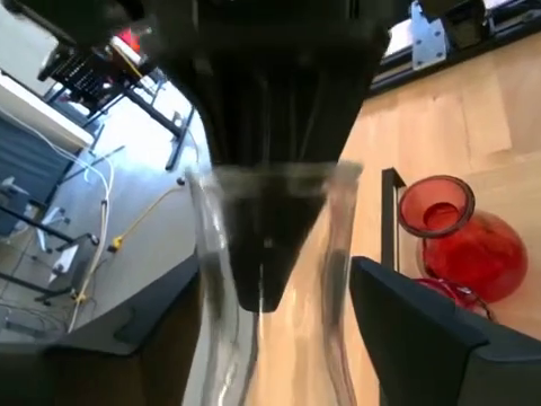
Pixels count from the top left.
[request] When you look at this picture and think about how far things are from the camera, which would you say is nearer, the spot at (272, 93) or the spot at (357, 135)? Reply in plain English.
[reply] In the comparison between the spot at (272, 93) and the spot at (357, 135), the closer to the camera is the spot at (272, 93).
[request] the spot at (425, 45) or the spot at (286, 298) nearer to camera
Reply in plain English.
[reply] Of the spot at (425, 45) and the spot at (286, 298), the shallower in depth is the spot at (286, 298).
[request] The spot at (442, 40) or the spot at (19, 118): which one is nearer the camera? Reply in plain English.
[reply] Between the spot at (19, 118) and the spot at (442, 40), the nearer to the camera turns out to be the spot at (442, 40).
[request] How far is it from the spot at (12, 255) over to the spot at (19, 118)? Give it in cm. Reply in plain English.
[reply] The real-world distance between the spot at (12, 255) and the spot at (19, 118) is approximately 158 cm.
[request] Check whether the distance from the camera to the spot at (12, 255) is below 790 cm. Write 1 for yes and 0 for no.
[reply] 1
